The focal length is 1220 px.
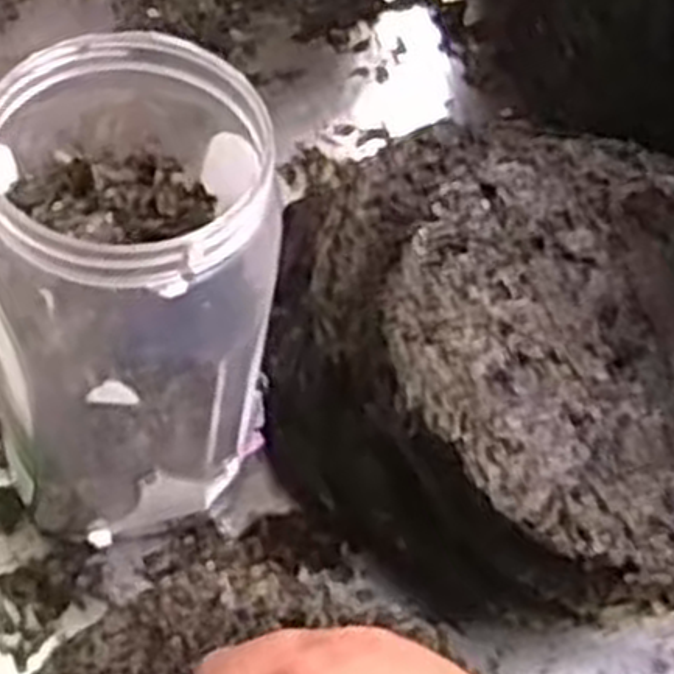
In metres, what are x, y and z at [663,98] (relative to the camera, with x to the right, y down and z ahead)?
(0.183, -0.136, 0.708)

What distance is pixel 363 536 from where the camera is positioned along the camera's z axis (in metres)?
0.574

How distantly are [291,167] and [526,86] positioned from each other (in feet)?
0.549

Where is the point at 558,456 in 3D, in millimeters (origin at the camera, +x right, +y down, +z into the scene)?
(86, 46, 515)

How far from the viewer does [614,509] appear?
0.508m

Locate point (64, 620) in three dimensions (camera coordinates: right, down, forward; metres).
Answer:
(-0.122, 0.125, 0.552)

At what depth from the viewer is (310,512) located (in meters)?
0.592

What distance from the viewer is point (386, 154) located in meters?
0.613

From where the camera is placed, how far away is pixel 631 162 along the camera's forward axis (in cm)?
59.2

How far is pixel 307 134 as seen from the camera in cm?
73.2

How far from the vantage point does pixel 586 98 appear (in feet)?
2.410

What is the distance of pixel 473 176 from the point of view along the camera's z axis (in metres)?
0.572

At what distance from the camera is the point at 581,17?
2.359 ft
